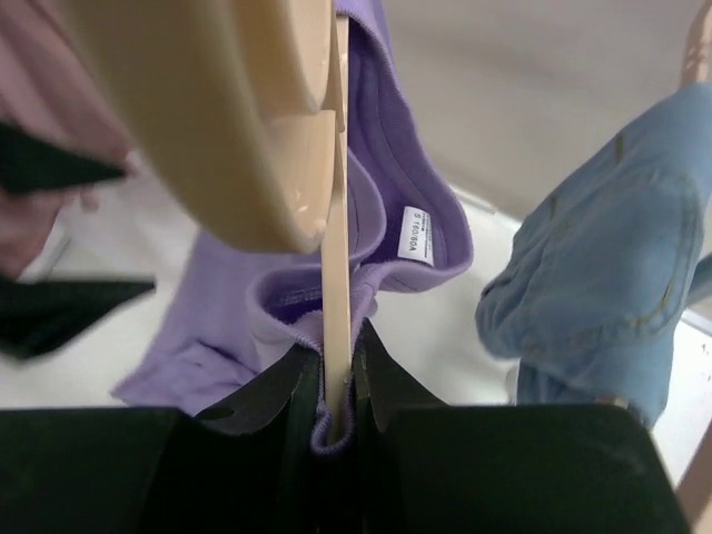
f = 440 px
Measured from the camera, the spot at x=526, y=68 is 50.8 centimeters away.
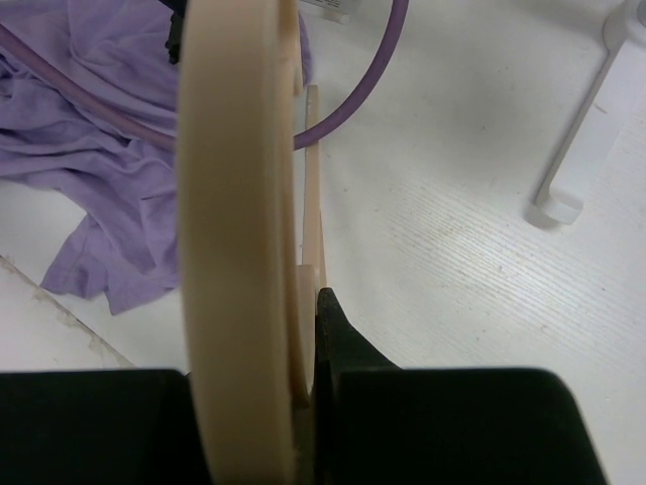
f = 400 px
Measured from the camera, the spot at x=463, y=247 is 33.6 centimeters away.
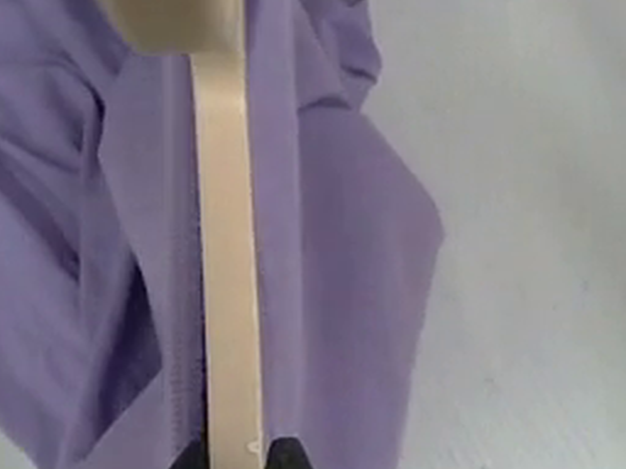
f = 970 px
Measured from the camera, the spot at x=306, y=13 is 38.9 centimeters away.
